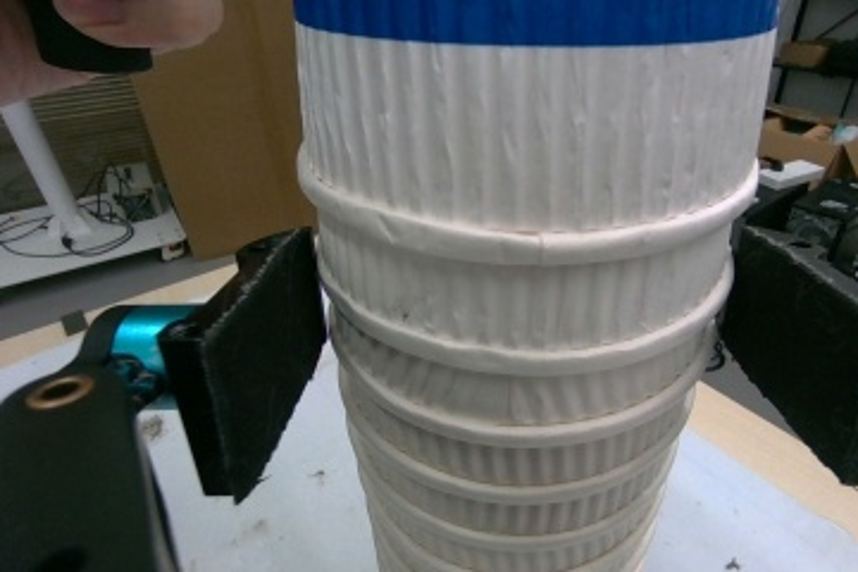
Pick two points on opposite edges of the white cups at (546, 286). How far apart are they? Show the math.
True span ≈ 6.7 cm
Endpoints: (322, 286), (730, 286)
Apparent span = 730 - 322 = 408 px
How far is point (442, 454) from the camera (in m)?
0.085
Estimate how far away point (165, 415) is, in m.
0.430
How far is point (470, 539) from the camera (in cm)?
9.3
